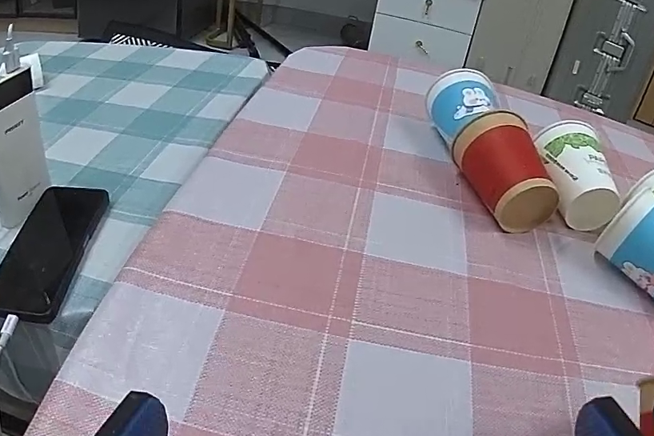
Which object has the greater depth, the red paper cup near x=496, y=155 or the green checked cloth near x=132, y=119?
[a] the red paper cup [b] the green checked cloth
b

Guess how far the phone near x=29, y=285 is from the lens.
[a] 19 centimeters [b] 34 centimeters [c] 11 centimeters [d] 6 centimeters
b

